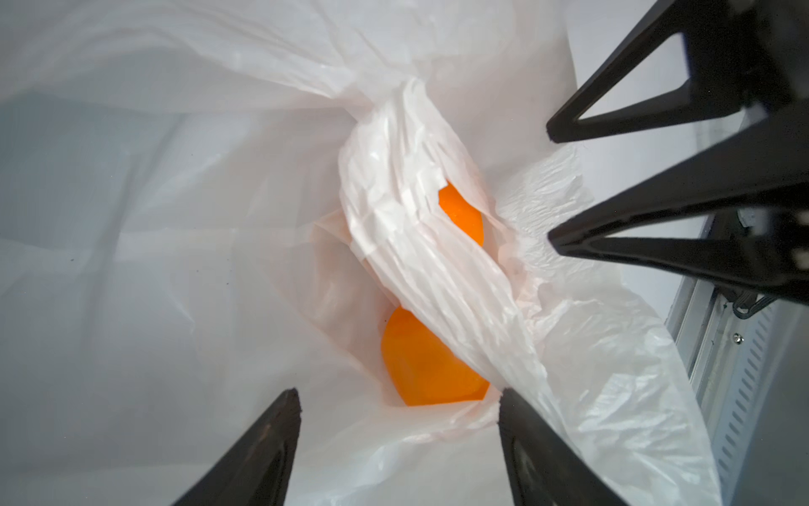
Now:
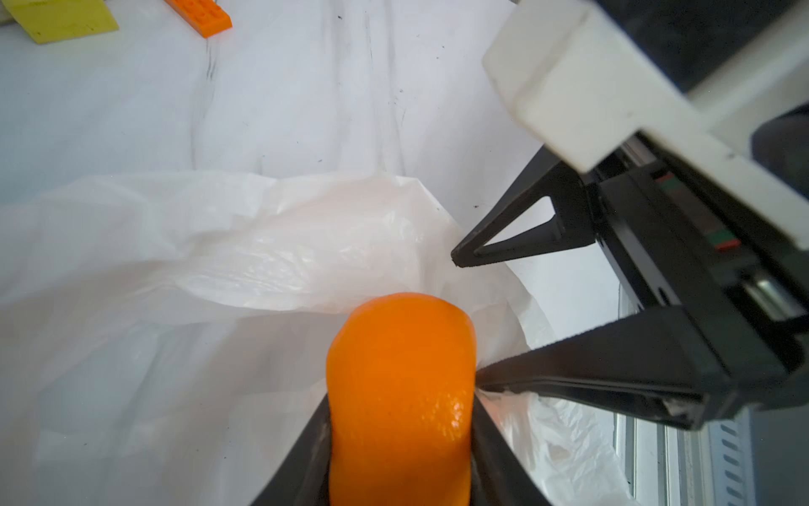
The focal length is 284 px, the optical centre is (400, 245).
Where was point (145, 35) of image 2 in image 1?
out of view
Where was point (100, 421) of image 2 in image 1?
[195, 219]
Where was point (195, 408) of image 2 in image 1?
[280, 239]
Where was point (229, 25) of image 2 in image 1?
out of view
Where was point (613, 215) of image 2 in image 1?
moved
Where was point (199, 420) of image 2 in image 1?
[283, 250]
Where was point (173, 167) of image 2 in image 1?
out of view
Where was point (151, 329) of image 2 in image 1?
[248, 150]
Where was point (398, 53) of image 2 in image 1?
out of view
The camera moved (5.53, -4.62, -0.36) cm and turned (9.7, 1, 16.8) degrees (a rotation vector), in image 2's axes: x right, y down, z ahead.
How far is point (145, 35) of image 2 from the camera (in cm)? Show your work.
In image 1: out of view, so can't triangulate
Estimated depth ≈ 26.3 cm
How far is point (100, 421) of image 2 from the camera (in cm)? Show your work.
In image 1: (195, 219)
Lens distortion: small, but non-square pixels can throw off triangulation
Estimated depth ≈ 16.2 cm
